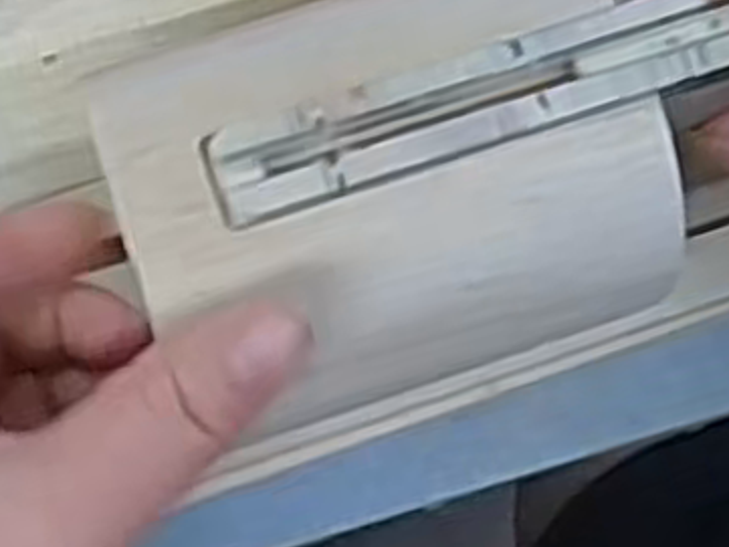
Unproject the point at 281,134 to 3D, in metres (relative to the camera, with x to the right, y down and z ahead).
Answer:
(-0.015, -0.025, 0.254)

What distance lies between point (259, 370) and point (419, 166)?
48 millimetres

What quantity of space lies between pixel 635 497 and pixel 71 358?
25.5cm

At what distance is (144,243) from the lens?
9.78 inches

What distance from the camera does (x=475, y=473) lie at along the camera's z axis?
360mm

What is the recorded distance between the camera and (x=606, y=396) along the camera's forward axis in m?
0.366

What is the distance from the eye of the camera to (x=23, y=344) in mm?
281

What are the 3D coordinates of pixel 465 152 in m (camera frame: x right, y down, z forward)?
(0.018, -0.021, 0.256)

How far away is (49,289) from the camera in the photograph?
0.281 metres

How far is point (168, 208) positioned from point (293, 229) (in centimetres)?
2.2

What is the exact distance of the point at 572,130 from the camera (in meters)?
0.260

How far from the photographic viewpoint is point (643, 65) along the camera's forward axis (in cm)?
26.2

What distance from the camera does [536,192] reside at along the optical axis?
261 millimetres

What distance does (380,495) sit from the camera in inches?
14.08

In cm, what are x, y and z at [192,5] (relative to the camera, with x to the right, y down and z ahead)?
(-4.3, -6.7, 35.5)

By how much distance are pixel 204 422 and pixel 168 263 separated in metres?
0.032

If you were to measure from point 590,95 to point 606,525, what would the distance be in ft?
0.836
